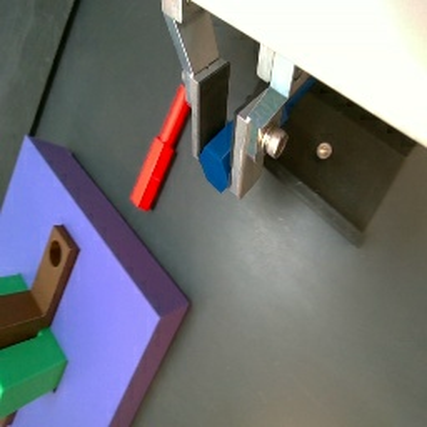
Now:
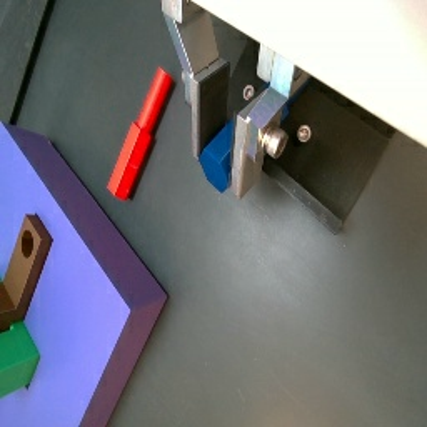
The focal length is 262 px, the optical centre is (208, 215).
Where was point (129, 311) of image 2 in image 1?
[157, 319]
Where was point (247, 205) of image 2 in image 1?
[268, 217]
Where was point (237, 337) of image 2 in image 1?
[259, 342]
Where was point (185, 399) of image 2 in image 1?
[208, 402]
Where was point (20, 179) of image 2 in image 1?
[46, 191]
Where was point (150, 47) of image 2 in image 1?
[171, 64]
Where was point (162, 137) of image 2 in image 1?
[183, 151]
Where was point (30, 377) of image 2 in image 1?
[58, 382]
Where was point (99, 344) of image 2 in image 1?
[127, 350]
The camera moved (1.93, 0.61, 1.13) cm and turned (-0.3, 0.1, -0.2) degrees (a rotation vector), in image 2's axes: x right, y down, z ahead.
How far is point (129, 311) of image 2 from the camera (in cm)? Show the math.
Same point in image 1: (157, 319)
Lens distortion: small, but non-square pixels can throw off triangulation
Estimated depth ≈ 19.8 cm
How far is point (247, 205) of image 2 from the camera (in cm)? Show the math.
Same point in image 1: (268, 217)
Lens distortion: small
With the camera's turn undone = (268, 217) rotated by (0.3, -0.1, 0.2) degrees = (268, 216)
Parallax in x = 268 - 247 = 21 px
Pixels from centre = 268 - 208 = 60 px
Depth = (focal length · move right - pixels from centre · move ahead) / parallax = (262 · 1.93 - 60 · 1.13) / 21 = (505.66 - 67.8) / 21 = 437.86 / 21 = 20.9 cm
